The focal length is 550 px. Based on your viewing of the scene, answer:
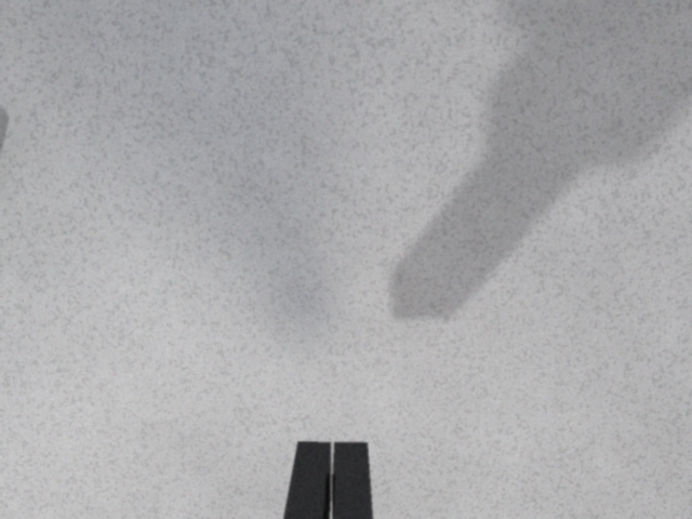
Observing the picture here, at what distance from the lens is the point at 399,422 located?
0.658 feet

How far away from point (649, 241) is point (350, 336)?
106 millimetres

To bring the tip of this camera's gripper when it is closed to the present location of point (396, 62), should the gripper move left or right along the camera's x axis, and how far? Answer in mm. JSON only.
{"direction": "right", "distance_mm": 19}

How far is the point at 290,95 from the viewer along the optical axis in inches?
6.69

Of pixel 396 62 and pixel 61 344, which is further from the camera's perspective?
pixel 61 344

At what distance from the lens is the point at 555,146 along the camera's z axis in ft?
0.575

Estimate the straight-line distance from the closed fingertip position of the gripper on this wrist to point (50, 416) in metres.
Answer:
0.114

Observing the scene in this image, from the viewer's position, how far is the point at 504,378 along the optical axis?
0.645 ft

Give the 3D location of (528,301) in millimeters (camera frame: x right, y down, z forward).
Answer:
(63, 14, 189)

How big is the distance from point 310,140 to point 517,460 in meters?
0.140

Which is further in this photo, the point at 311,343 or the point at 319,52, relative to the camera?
the point at 311,343

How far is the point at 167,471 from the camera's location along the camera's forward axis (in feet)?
0.671

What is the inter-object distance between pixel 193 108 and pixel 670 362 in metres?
0.186

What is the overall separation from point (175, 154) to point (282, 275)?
0.171 feet

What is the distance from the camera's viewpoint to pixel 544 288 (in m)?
0.188

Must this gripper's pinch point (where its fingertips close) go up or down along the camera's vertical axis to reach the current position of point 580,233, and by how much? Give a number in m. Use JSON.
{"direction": "up", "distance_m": 0.066}

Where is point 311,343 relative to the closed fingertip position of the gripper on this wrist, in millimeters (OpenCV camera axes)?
(-8, -28, 43)

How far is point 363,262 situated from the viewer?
0.184 meters

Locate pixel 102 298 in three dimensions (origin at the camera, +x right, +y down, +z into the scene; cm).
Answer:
(-8.3, 1.3, 18.6)

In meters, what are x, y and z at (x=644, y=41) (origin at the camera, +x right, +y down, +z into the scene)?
(0.092, -0.067, 0.167)

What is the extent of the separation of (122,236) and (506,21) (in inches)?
5.48

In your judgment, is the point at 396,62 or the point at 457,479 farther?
the point at 457,479

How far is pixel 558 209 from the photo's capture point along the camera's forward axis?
7.11 inches

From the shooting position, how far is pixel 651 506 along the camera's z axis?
21.2cm

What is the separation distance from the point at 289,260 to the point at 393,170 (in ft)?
0.149
